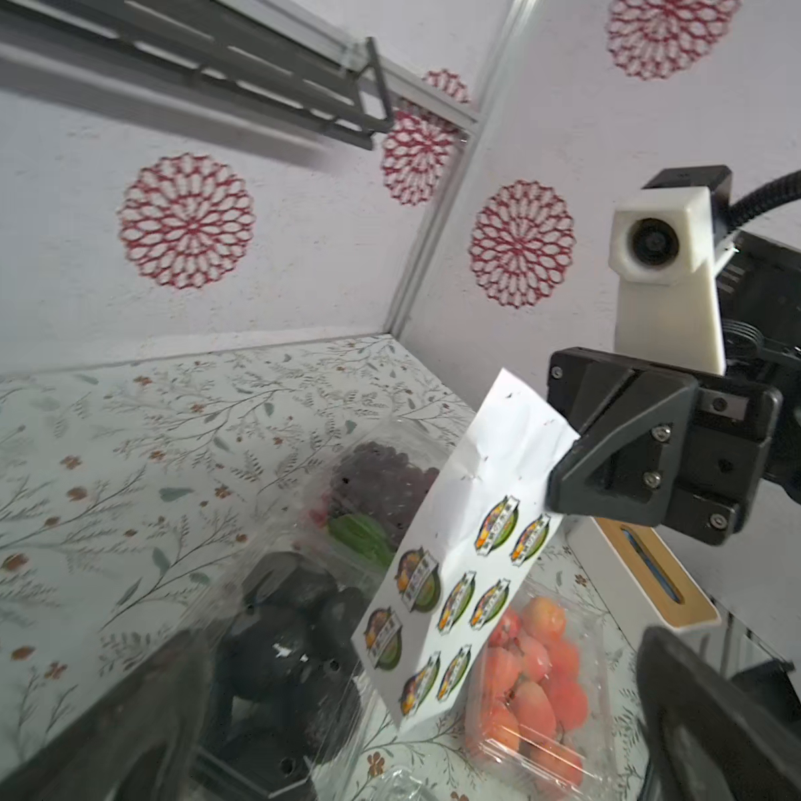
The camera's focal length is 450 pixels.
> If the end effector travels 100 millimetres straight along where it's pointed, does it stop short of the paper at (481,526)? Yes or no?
No
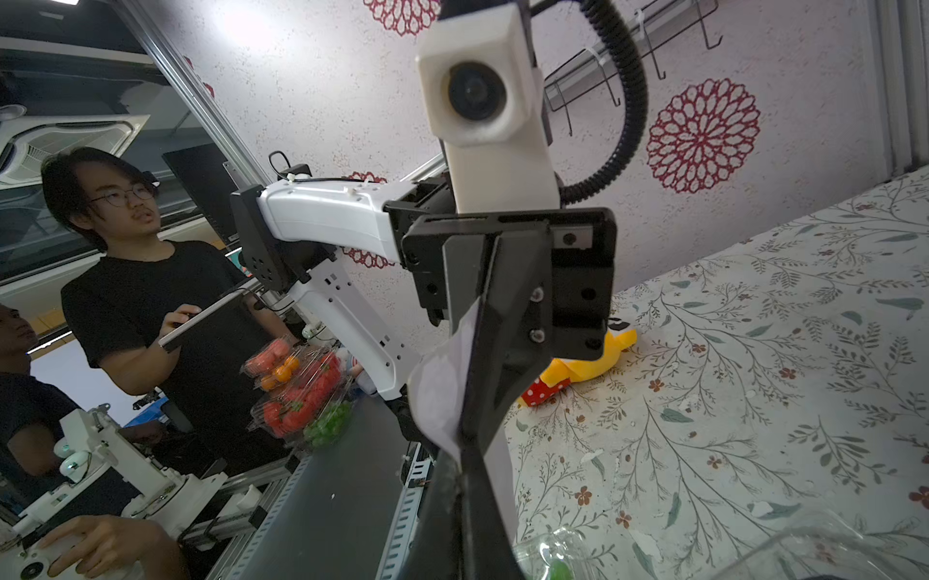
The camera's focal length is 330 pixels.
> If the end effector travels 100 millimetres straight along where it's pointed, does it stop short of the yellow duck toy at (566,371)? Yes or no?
Yes
